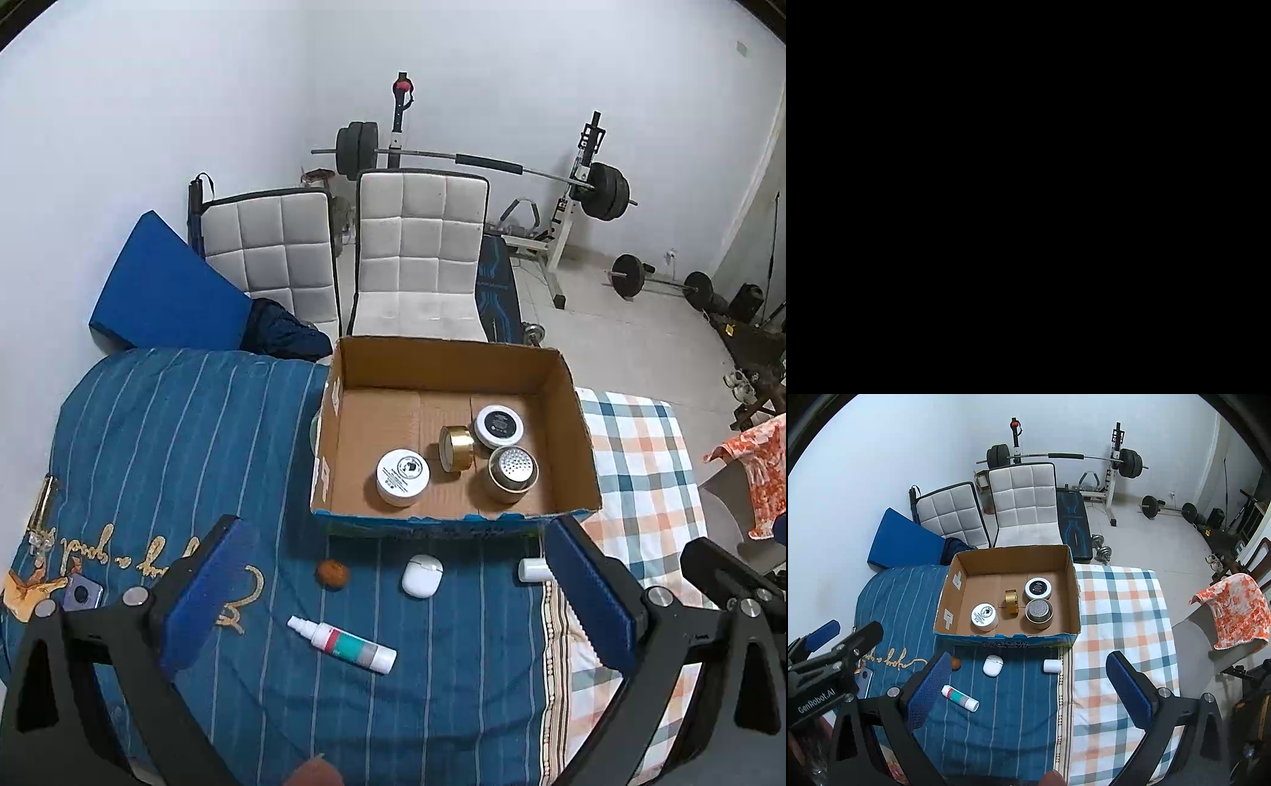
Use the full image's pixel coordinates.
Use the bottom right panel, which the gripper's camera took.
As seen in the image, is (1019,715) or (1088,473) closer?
(1019,715)

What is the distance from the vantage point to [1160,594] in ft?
1.591

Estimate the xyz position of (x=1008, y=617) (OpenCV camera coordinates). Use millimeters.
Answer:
(-53, 49, 500)

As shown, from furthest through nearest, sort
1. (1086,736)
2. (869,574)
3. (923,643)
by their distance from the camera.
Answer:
(869,574) → (923,643) → (1086,736)

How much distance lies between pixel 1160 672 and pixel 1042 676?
31.6 cm

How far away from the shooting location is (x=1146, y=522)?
1702 millimetres

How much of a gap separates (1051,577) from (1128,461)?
5.120 feet

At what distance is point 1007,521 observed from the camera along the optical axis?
3.666 ft

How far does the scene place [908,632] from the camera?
495 mm

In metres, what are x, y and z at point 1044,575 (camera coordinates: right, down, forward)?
(0.048, -0.068, 0.551)

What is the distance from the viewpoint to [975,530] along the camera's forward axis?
1.010m

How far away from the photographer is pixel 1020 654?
0.446 m

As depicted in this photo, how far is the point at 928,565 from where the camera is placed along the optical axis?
0.633 metres

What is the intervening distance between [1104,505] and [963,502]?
168.9 cm

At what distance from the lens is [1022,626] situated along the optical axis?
1.588 ft

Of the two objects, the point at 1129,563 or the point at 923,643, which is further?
the point at 1129,563

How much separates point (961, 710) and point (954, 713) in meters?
0.024
